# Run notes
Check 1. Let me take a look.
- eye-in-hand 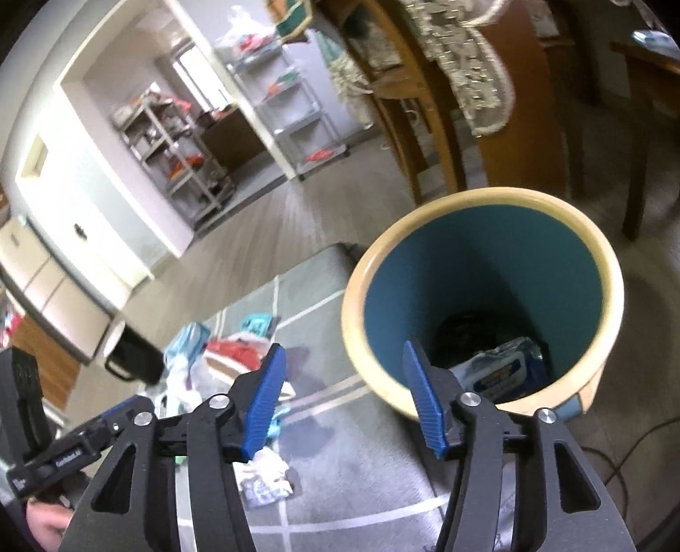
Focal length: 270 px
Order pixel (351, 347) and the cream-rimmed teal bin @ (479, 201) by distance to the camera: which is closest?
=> Pixel (351, 347), it seems.
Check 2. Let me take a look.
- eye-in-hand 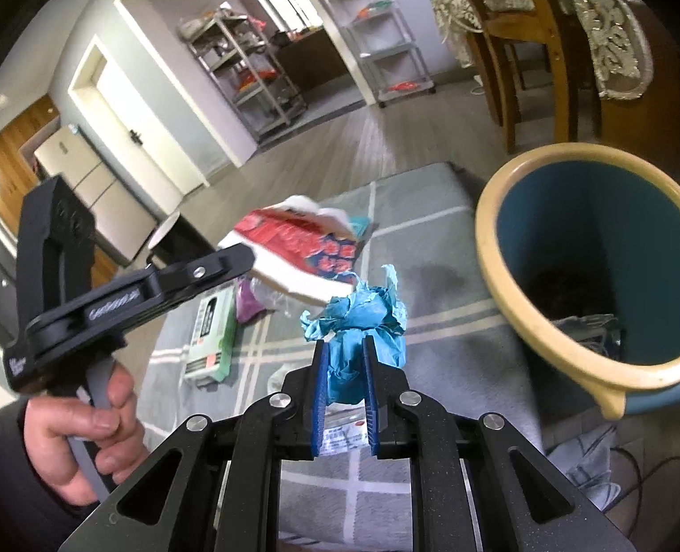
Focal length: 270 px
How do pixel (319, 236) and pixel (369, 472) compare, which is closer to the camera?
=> It's pixel (369, 472).
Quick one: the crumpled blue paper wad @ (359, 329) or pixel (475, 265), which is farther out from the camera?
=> Pixel (475, 265), by depth.
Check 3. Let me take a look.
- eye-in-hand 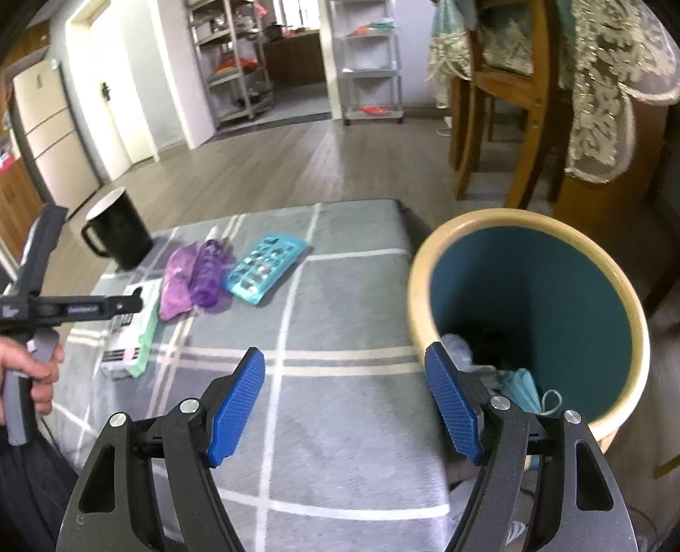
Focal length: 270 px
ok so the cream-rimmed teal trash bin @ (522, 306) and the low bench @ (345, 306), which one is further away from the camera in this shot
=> The cream-rimmed teal trash bin is further.
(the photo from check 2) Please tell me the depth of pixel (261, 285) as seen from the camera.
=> About 0.25m.
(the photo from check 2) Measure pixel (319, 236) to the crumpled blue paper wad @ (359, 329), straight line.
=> I'd say 0.09m.
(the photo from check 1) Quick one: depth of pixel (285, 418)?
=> About 0.24m from the camera.
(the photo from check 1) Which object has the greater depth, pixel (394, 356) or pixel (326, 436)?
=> That's pixel (394, 356).
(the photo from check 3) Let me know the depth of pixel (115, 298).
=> About 0.19m.
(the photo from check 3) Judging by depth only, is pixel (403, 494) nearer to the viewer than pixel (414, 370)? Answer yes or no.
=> yes
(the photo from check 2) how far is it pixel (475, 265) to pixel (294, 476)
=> I get 0.22m.
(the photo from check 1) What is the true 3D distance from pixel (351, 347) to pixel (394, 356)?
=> Roughly 0.08m in a straight line.
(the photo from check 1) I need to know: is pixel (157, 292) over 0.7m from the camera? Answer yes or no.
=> yes
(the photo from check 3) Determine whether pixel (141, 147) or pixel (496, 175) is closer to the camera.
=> That would be pixel (496, 175).
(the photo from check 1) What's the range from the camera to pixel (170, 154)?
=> It's 2.18m away.
